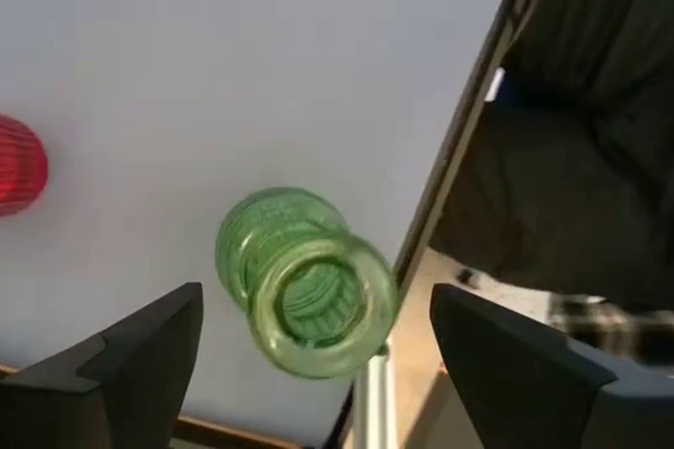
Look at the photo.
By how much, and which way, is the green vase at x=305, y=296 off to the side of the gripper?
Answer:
Left 0.1 centimetres.
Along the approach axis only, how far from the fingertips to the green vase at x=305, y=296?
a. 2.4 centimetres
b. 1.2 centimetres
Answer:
a.
